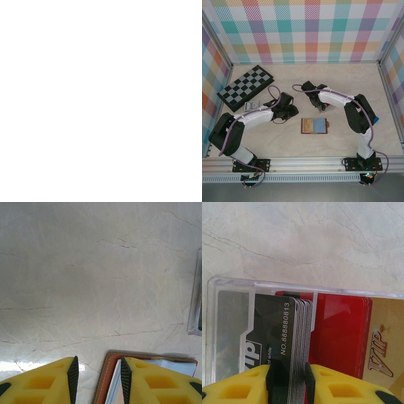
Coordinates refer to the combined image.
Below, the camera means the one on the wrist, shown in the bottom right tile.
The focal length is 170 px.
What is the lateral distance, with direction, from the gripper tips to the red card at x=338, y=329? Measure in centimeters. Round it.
right: 3
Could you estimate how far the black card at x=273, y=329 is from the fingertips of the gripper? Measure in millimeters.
27
